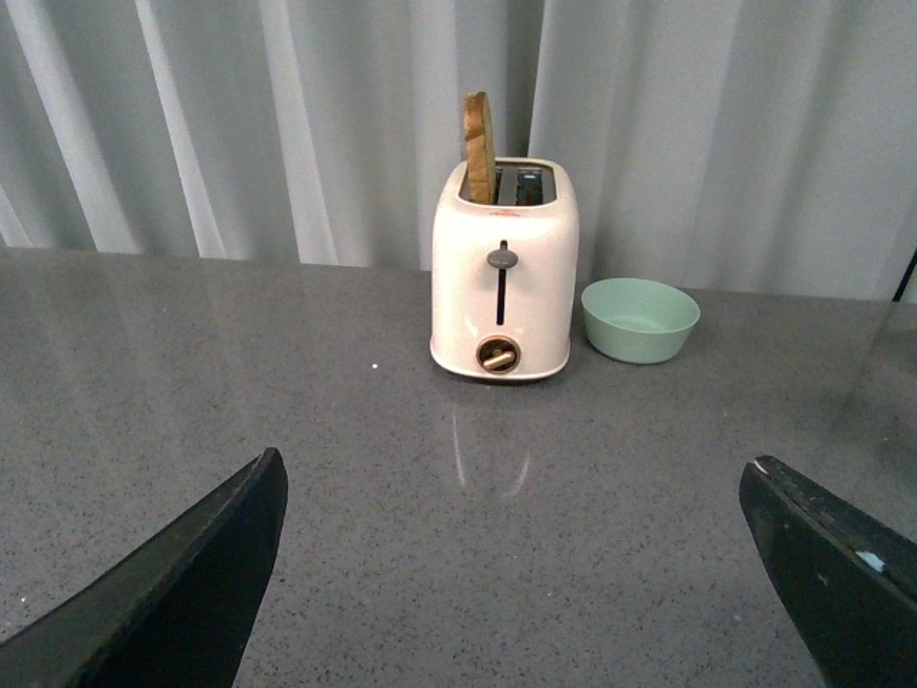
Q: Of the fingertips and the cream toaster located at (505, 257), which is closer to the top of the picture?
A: the cream toaster located at (505, 257)
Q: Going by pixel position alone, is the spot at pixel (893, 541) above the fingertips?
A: no
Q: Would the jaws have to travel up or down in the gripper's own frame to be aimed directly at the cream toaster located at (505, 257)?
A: down
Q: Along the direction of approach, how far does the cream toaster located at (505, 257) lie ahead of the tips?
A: 0.348 meters
